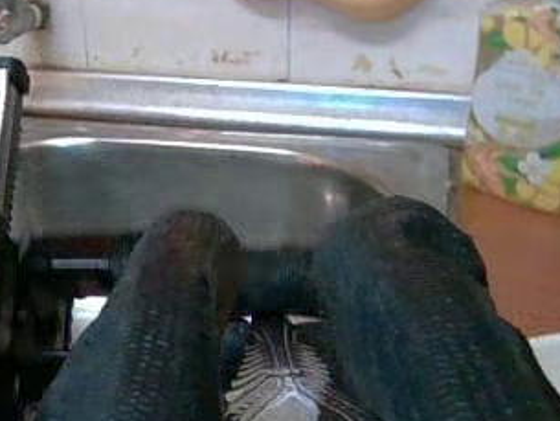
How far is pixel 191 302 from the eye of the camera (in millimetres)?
76

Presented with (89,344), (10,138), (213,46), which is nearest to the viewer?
(89,344)

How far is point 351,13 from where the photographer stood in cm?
56.5

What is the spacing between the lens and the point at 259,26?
0.605m

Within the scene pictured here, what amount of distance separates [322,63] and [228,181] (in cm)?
13.1

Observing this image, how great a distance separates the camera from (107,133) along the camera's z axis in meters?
0.588

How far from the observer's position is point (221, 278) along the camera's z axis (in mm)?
89

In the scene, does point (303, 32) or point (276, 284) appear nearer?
point (276, 284)

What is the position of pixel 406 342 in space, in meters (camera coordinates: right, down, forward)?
(0.012, 0.012, 0.071)

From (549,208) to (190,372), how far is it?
42.9 centimetres

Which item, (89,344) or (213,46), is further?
(213,46)

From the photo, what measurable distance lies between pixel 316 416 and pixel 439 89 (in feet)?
1.751

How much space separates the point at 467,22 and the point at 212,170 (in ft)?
0.733

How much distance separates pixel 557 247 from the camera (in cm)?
42.8

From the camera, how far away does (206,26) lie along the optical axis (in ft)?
2.021

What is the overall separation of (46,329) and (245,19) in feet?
1.593

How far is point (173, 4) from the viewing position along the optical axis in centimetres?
61.6

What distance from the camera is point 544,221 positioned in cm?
45.6

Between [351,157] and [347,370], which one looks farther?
[351,157]

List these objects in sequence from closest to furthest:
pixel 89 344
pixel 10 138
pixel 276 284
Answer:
pixel 89 344, pixel 276 284, pixel 10 138

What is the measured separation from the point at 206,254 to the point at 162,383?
25 mm

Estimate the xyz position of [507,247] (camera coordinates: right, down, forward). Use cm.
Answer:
(12.7, 2.0, 43.1)

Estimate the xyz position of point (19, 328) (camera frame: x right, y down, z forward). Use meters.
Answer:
(-0.054, 0.024, 0.150)
